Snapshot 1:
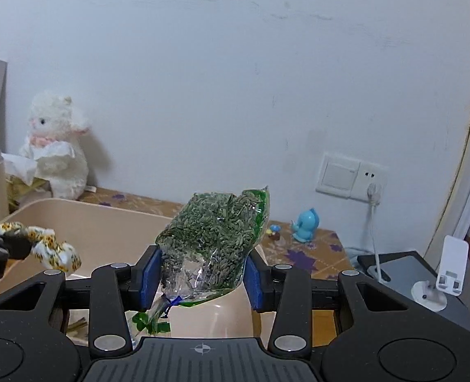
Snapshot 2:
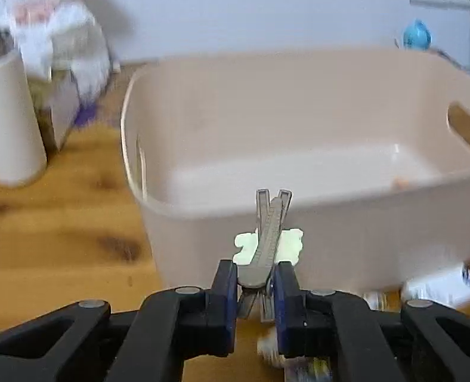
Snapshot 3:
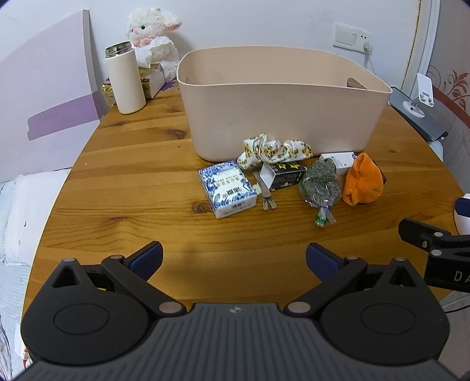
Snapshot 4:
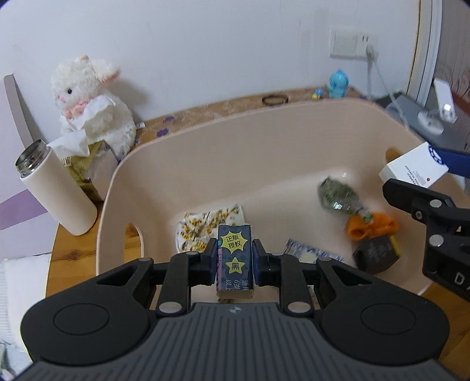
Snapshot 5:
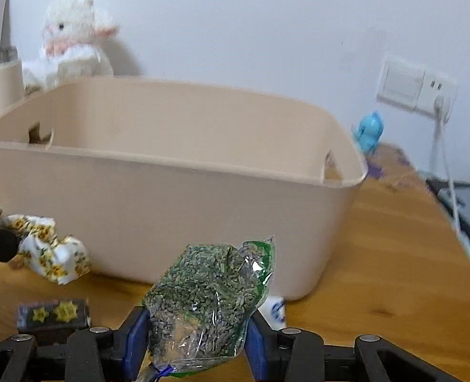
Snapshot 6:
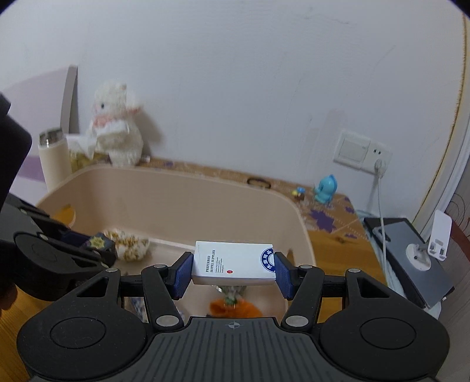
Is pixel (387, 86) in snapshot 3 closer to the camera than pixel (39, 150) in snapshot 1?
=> yes
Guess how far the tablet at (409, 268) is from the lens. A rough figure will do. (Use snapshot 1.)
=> 25 in
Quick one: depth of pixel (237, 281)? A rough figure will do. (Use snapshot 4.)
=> 4 in
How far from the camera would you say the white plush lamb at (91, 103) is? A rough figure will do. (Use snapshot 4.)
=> 12 in
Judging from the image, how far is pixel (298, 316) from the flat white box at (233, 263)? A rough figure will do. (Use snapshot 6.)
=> 3 in
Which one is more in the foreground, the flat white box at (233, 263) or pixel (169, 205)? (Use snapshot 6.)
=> the flat white box at (233, 263)
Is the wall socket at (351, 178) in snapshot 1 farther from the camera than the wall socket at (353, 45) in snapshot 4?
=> yes
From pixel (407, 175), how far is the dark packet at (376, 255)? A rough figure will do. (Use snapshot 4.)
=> 4 in
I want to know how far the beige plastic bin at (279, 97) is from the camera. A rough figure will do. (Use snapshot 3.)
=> 8 in
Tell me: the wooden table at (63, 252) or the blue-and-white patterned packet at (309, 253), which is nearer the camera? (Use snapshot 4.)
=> the blue-and-white patterned packet
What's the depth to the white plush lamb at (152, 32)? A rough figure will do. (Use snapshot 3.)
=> 17 in
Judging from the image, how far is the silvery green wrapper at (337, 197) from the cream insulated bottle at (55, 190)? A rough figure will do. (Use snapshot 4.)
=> 14 in
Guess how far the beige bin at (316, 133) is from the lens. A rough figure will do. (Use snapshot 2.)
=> 17 in
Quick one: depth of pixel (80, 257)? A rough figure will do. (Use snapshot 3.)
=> 8 in
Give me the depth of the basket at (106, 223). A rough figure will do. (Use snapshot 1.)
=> 14 in
